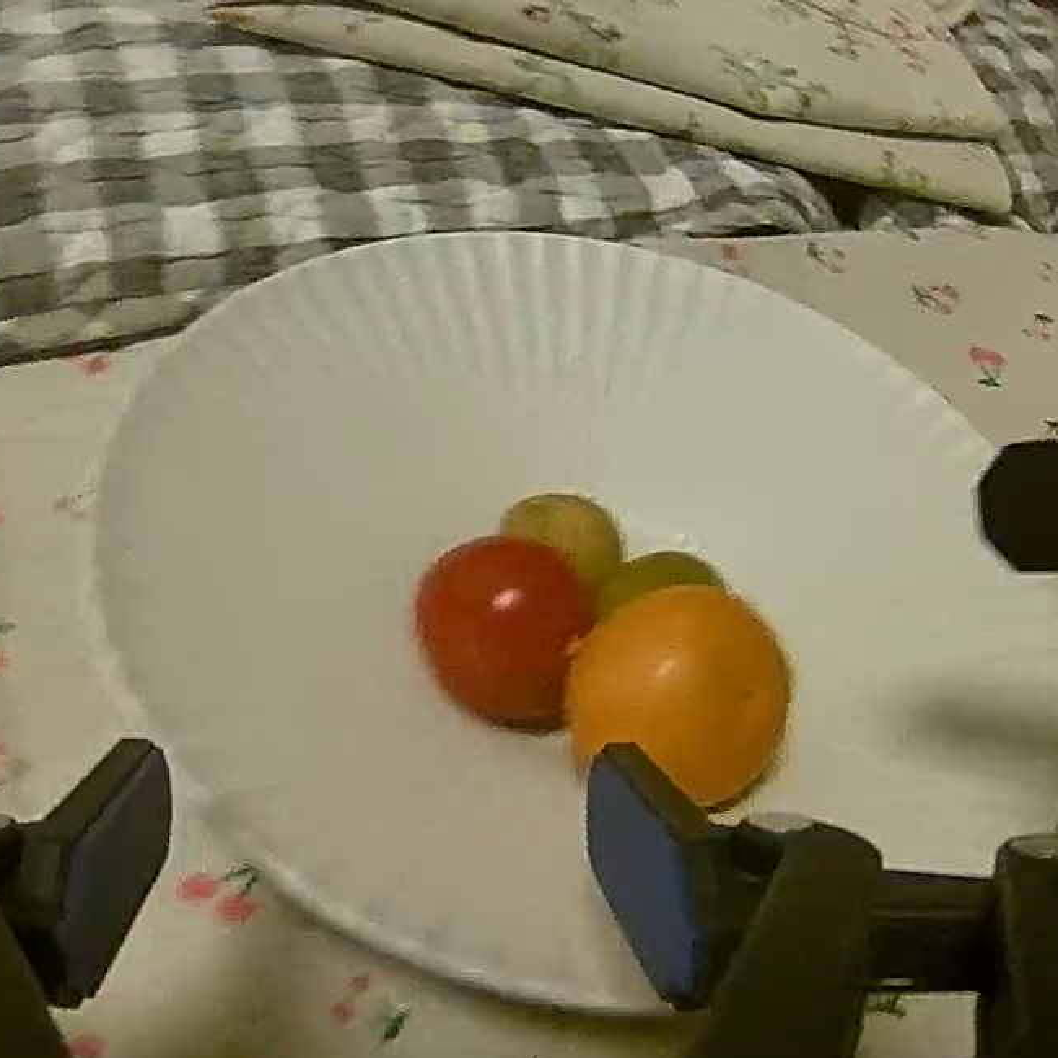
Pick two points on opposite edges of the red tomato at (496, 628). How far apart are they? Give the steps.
Physical size ~ 3.6 cm
Endpoints: (471, 711), (525, 539)
Size in pixels = sqrt((525 - 471)**2 + (711 - 539)**2) = 180 px
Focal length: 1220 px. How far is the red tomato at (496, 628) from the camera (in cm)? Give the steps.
Distance = focal length * physical size / size in pixels = 1220 * 3.6 / 180 = 24.4 cm
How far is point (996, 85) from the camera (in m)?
0.45
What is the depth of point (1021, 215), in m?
0.42
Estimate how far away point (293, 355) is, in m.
0.29
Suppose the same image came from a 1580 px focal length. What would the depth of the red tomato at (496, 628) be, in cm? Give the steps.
Distance = focal length * physical size / size in pixels = 1580 * 3.6 / 180 = 31.6 cm
